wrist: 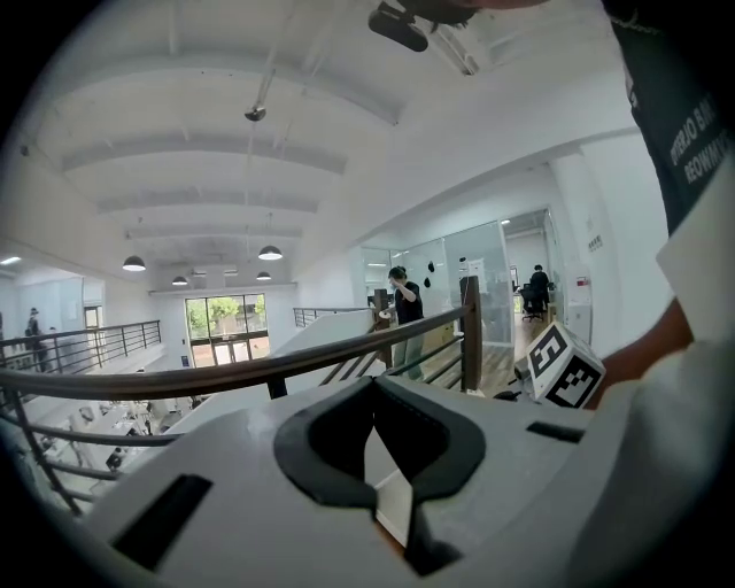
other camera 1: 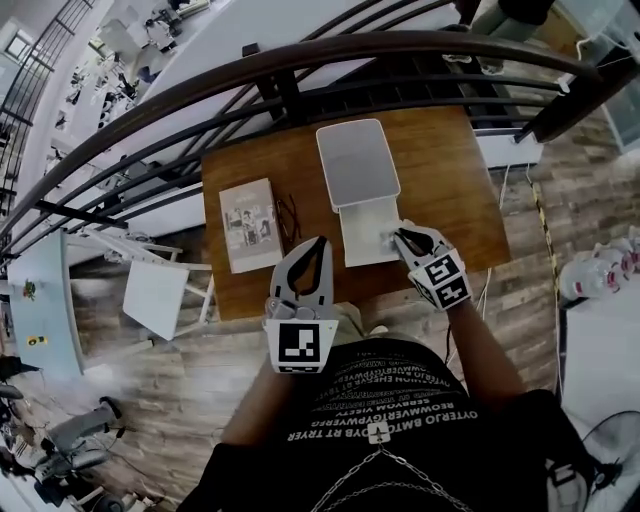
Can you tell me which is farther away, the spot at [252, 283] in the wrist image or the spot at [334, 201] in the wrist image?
the spot at [252, 283] in the wrist image
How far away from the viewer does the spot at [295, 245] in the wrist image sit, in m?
5.99 meters
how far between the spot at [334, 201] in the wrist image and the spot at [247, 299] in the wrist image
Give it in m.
5.04 meters
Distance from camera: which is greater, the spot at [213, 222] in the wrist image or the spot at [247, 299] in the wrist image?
the spot at [247, 299] in the wrist image
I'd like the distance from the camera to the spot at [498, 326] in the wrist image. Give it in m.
2.96 meters
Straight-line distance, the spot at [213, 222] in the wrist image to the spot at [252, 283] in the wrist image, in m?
2.61 meters
